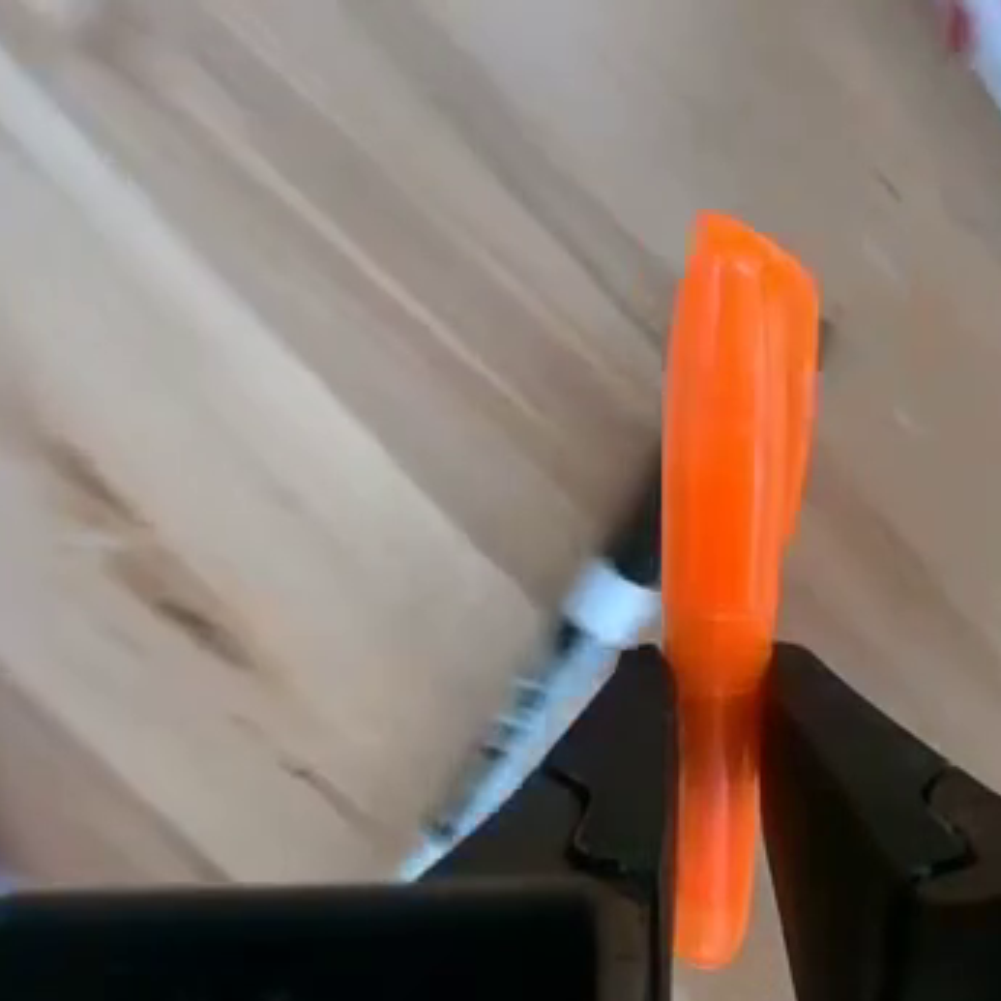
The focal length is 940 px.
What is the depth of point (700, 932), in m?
0.10
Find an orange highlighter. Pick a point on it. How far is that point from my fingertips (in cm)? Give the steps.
Where the fingertips would meet: pixel (722, 683), depth ≈ 10.9 cm
Orange highlighter: pixel (747, 317), depth ≈ 8.7 cm
Ahead = object depth - fingertip depth = 8.7 - 10.9 = -2.2 cm
Right of the fingertips ≈ 0.0 cm
Down from the fingertips ≈ -3.7 cm
Total distance = sqrt(ahead^2 + right^2 + down^2) = sqrt((-2.2)^2 + 0.0^2 + (-3.7)^2) = 4.3 cm
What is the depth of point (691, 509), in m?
0.09
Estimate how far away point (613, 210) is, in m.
0.14
